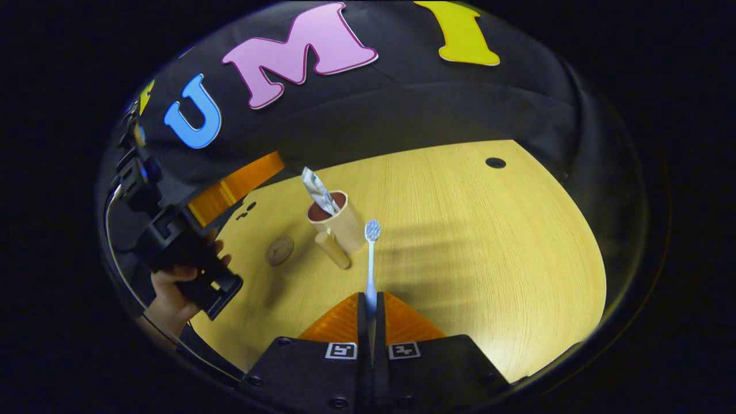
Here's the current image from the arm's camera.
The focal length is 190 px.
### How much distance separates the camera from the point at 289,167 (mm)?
628

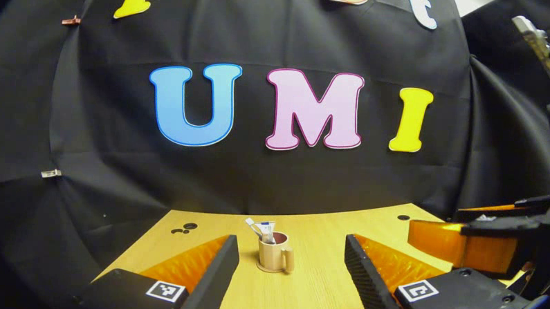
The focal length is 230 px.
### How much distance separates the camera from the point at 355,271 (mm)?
114

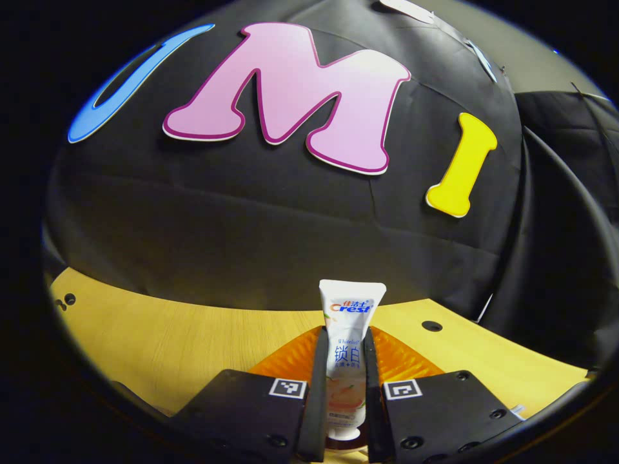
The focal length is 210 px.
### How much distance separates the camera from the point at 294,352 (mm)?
96

